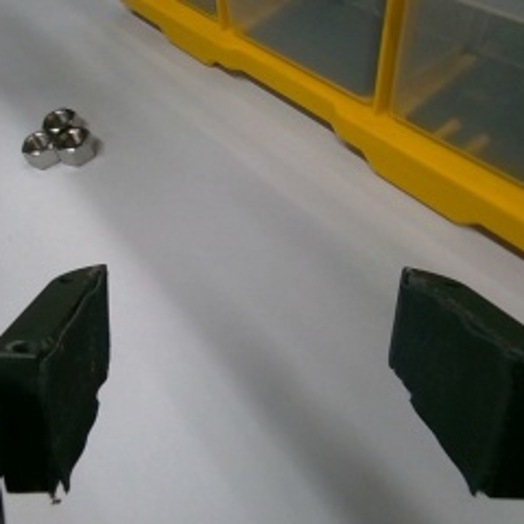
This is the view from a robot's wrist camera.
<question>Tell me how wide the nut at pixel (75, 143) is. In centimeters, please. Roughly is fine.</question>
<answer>2 centimetres</answer>
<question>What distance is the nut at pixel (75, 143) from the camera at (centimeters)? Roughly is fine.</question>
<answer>27 centimetres</answer>
